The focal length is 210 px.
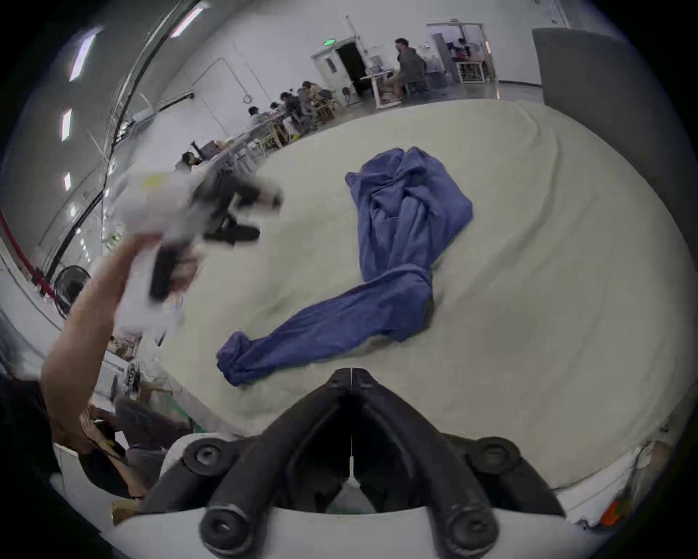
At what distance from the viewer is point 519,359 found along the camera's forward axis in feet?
0.520

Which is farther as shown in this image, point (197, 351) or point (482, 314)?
point (197, 351)

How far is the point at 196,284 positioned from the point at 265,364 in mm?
471

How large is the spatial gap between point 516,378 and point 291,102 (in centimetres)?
516.2

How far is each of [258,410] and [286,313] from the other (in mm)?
158

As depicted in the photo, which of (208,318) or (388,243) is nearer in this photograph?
(388,243)

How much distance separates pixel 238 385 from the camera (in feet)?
0.900

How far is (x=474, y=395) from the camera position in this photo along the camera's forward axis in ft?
0.533

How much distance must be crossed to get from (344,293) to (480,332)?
180 millimetres

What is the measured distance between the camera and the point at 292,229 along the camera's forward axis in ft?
1.526

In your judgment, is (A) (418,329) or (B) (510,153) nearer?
(A) (418,329)

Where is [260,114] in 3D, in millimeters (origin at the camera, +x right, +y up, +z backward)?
(-2040, 3798, -3453)

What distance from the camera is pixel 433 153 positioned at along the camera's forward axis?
0.439 m

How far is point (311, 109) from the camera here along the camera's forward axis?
3456 mm

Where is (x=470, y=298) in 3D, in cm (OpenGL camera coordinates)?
(14.5, -2.3, -22.0)

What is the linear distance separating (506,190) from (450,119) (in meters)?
0.525

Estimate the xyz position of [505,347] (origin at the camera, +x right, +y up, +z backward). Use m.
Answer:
(0.168, -0.073, -0.172)

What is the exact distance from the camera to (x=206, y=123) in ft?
17.791

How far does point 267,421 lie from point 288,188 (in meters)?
0.660

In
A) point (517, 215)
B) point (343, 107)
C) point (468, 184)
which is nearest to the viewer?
point (517, 215)

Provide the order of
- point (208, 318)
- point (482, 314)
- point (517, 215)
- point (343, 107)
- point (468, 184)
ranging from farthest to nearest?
point (343, 107) → point (208, 318) → point (468, 184) → point (517, 215) → point (482, 314)

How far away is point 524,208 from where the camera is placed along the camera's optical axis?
25.0 centimetres

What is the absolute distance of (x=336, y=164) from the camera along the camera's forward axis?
60.6 centimetres
